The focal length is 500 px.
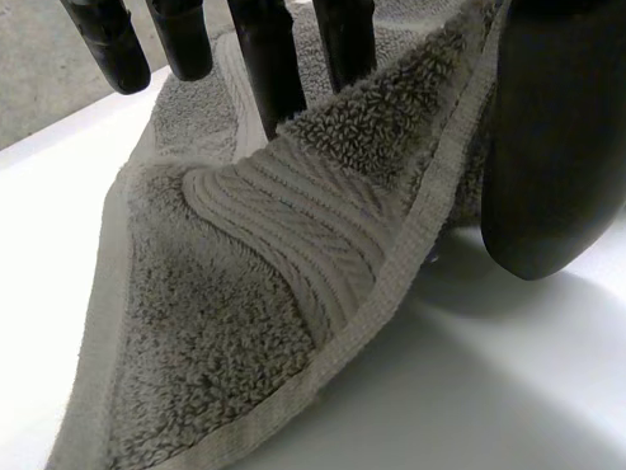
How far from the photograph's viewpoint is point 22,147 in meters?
0.544

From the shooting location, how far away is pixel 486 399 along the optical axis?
17.7 centimetres

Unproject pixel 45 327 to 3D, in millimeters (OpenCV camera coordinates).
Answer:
(-134, 46, 256)

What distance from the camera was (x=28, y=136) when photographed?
0.597m

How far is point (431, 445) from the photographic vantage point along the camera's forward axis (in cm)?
17.1

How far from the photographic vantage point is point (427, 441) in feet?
0.564

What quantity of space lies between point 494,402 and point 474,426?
0.012 m

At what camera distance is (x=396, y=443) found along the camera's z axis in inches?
6.83

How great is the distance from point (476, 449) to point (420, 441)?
0.019 m

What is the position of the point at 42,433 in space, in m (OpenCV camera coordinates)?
(-0.109, 0.080, 0.209)

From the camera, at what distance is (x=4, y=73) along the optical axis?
56.6 centimetres

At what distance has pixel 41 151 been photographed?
493 mm

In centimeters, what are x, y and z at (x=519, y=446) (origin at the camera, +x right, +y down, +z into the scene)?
(6.9, 7.1, 16.4)

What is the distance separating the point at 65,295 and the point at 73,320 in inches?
0.93

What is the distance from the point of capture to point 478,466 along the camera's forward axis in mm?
162
